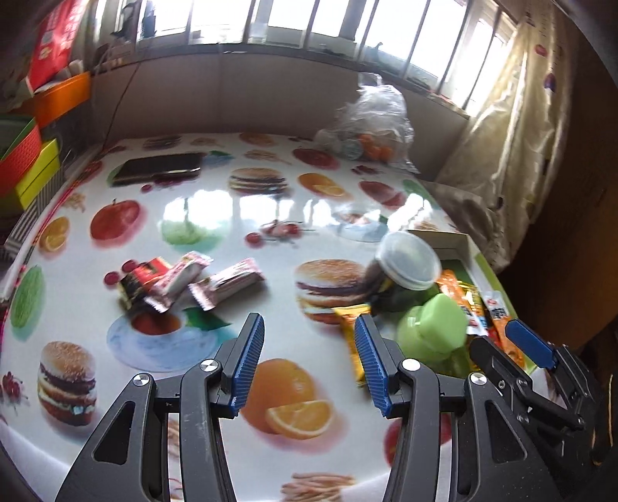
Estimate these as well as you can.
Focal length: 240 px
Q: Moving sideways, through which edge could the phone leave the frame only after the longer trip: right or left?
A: Right
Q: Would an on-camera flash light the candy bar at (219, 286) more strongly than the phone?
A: Yes
